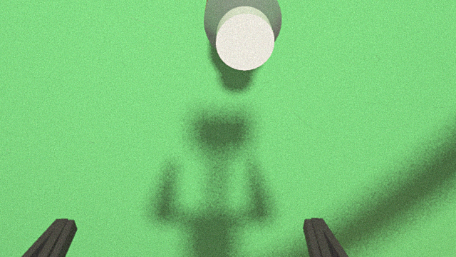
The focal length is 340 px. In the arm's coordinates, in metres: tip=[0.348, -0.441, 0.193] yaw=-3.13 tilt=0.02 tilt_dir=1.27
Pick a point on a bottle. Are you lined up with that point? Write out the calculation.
Bottle: at (243, 30)
Where the gripper would land: (213, 11)
Gap right in the image ≈ 0.019 m
Gap up in the image ≈ 0.022 m (measured parallel to the ground, though from here the point appears below the landing spot)
Image right, in the arm's axes = (cos(yaw), sin(yaw)) = (cos(-3.13), sin(-3.13)) = (-1.000, -0.012)
Image up, in the arm's axes = (-sin(yaw), cos(yaw)) = (0.012, -1.000)
Move = gap right × image right + gap up × image up = 0.019 × (-1.000, -0.012) + 0.022 × (0.012, -1.000) = (-0.019, -0.022) m
Goal = tip + move = (0.348, -0.441) + (-0.019, -0.022) = (0.329, -0.463) m
Length of the move = √((-0.019)² + (-0.022)²) = 0.029 m
Lined up (within 0.02 m)? 0.029 ≥ 0.02, so no
